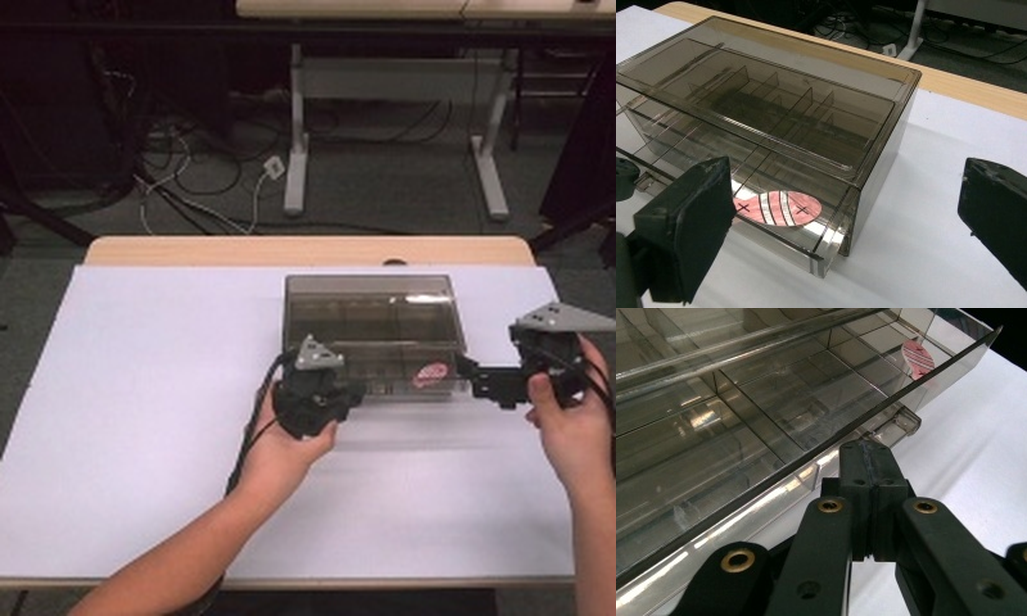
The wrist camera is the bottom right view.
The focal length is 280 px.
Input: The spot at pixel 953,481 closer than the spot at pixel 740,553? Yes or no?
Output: No
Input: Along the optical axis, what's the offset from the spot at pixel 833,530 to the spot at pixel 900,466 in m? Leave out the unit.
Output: 0.153
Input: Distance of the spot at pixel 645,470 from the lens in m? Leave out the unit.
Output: 0.186
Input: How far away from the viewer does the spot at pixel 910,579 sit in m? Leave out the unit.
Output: 0.071
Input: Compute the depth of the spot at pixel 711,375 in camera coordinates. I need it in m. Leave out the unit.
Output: 0.241
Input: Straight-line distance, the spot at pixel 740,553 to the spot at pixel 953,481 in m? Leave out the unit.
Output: 0.197
